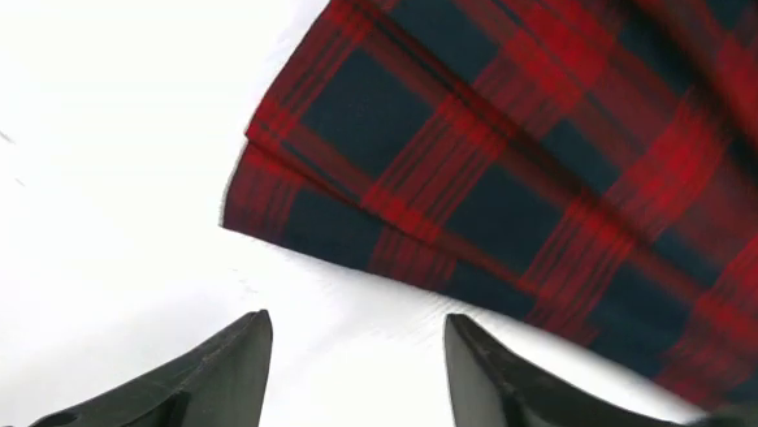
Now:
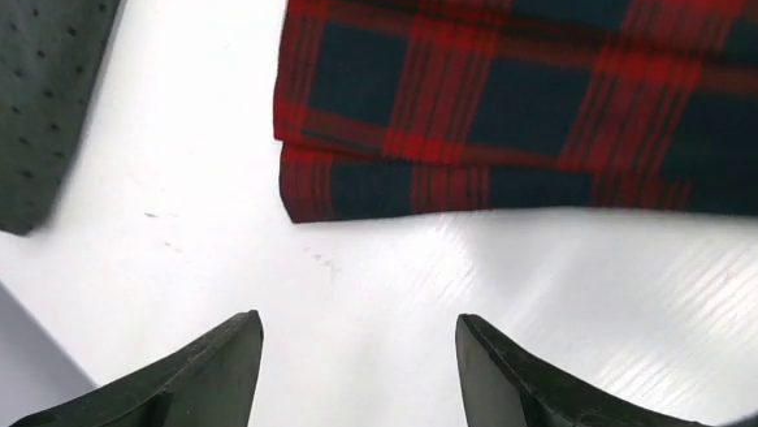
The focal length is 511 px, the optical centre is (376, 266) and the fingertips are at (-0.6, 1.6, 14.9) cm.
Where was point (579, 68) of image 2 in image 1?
[556, 205]
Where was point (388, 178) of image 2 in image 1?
[356, 228]
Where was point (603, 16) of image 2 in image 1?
[597, 178]
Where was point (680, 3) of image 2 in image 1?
[649, 197]
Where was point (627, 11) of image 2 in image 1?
[614, 183]
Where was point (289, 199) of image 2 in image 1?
[234, 204]
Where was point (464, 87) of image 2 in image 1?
[461, 178]
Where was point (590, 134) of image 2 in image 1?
[550, 267]
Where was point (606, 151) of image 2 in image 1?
[557, 286]
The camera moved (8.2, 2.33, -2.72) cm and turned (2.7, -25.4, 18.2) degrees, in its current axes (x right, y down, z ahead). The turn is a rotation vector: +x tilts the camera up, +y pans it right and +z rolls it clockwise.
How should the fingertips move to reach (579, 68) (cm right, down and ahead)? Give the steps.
Same point in image 1: (556, 205)
Lens distortion: small
With the camera's turn undone = (556, 205) rotated by (-2.7, 25.4, -18.2) degrees = (837, 102)
Shift in x = 837 − 579 = 258 px
Pixels from centre = 837 − 376 = 461 px
Depth = (focal length × move right − pixels from centre × move ahead) ÷ shift = (511 × 8.2 − 461 × (-2.72)) ÷ 258 = (4190.2 − (-1253.92)) ÷ 258 = 5444.12 ÷ 258 = 21.1 cm
Right of the camera ≈ 8.5 cm
Down from the camera ≈ -8.3 cm
From the fingertips = (right, down, depth) − fingertips = (8.5, -8.3, 21.1) − (-0.6, 1.6, 14.9) = (9.1, -9.9, 6.2) cm
Is that point where the fingertips would close? no
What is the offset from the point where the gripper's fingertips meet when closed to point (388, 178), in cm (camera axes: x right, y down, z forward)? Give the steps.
Same point in image 1: (356, 228)
Lens distortion: small
With the camera's turn undone = (356, 228) rotated by (-2.7, 25.4, -18.2) degrees = (582, 221)
Shift in x = 582 − 388 = 194 px
Pixels from centre = 582 − 376 = 206 px
Depth = (focal length × move right − pixels from centre × move ahead) ÷ shift = (511 × 8.2 − 206 × (-2.72)) ÷ 194 = (4190.2 − (-560.32)) ÷ 194 = 4750.52 ÷ 194 = 24.5 cm
Right of the camera = (x − centre x) × depth ÷ focal length = (388 − 376) × 24.5 ÷ 511 = 0.6 cm
Down from the camera = (y − centre y) × depth ÷ focal length = (178 − 266) × 24.5 ÷ 511 = -4.2 cm
From the fingertips = (right, down, depth) − fingertips = (0.6, -4.2, 24.5) − (-0.6, 1.6, 14.9) = (1.2, -5.8, 9.6) cm
Is that point where the fingertips would close? no
